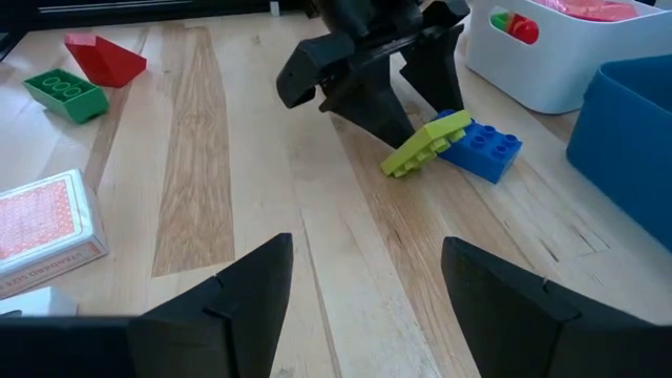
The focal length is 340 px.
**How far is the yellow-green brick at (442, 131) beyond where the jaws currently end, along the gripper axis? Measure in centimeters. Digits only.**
12.3

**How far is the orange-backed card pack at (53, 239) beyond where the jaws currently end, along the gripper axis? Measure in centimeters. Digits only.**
6.6

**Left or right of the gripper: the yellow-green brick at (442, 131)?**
right

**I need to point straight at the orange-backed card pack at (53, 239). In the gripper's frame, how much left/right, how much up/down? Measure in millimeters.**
left: 164, down: 34

